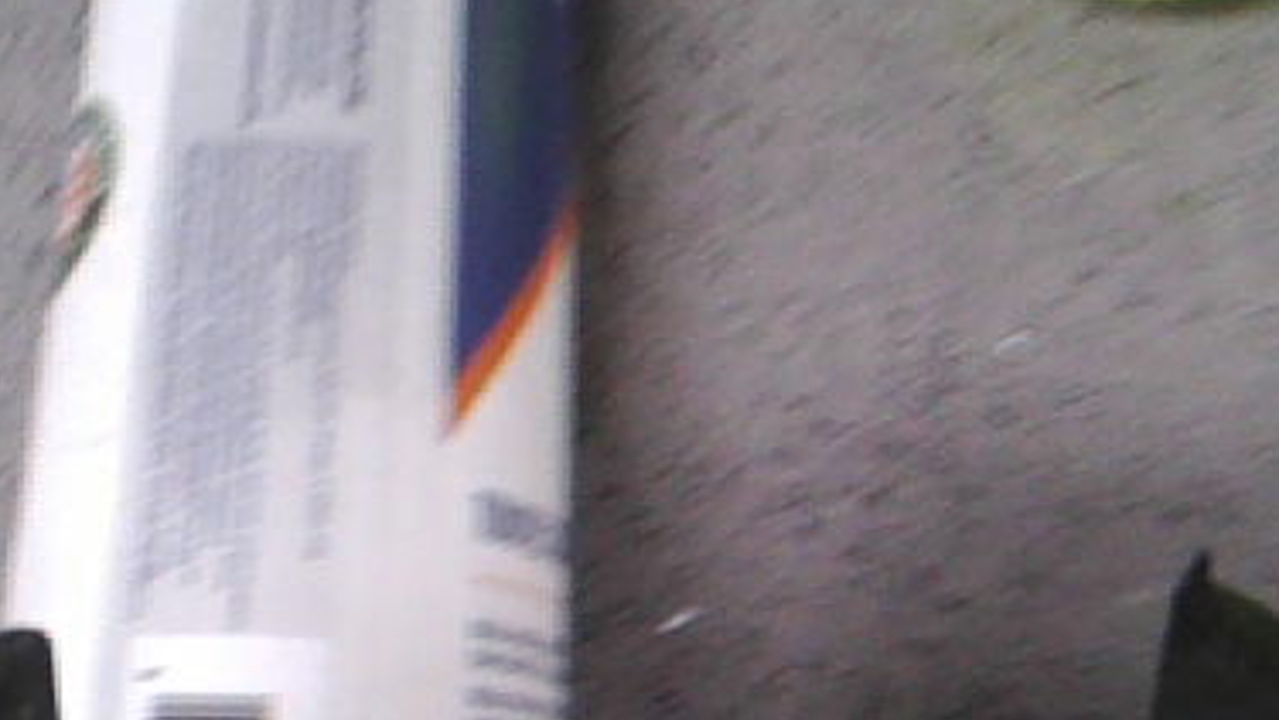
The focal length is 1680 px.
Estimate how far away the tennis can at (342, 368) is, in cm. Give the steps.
Actual span ≈ 7.3 cm
Edge pixels: (39, 364), (574, 372)
Span in pixels = √((574 - 39)² + (372 - 364)²) = 535 px
Distance = focal length × actual span / span in pixels = 1680 × 7.3 / 535 = 22.9 cm
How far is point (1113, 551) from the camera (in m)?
0.261
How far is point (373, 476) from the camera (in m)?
0.208
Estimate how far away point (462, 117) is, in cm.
23.3
